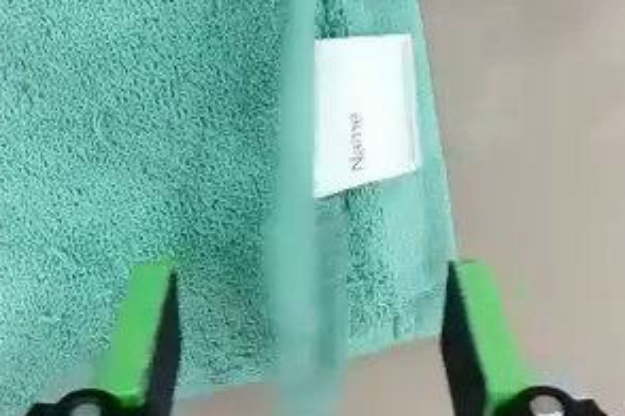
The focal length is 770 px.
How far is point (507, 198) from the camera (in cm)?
19.0
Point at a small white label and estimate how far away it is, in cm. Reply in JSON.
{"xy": [368, 143], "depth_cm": 17.4}
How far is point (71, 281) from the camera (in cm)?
17.3
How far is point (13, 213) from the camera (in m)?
0.169
